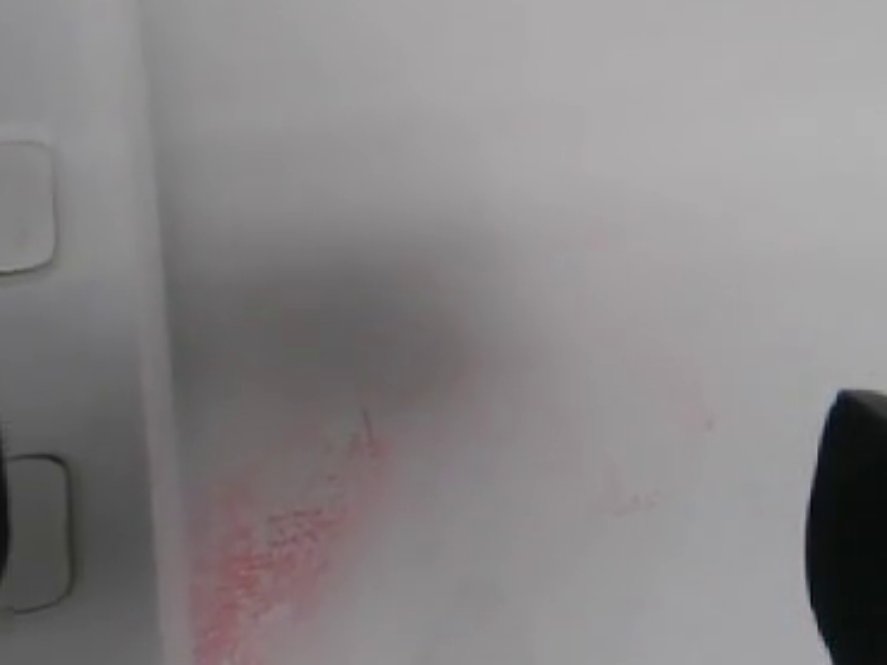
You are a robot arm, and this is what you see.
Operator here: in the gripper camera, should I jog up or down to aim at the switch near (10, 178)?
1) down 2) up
2) up
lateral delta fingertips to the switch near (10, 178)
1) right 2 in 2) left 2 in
2) left 2 in
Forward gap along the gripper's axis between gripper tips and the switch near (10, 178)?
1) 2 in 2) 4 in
1) 2 in
